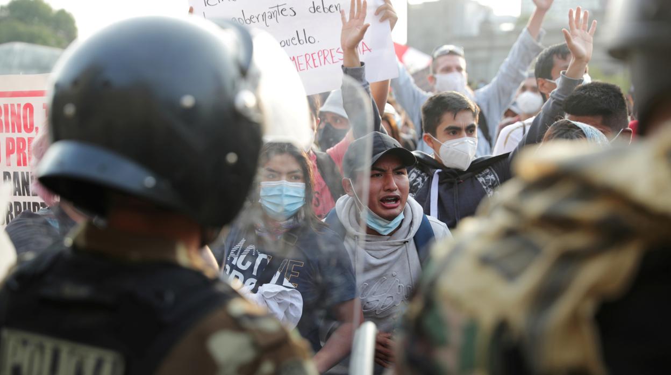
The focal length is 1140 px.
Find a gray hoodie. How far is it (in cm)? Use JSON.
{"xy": [385, 261], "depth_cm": 262.1}
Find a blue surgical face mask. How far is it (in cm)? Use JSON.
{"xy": [377, 219], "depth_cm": 269.2}
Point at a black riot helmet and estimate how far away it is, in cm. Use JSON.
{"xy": [157, 117], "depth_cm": 163.1}
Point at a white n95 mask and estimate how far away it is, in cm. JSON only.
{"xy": [457, 152], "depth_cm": 310.8}
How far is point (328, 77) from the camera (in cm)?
297.2
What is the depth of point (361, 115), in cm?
188.3
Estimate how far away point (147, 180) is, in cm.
162.2
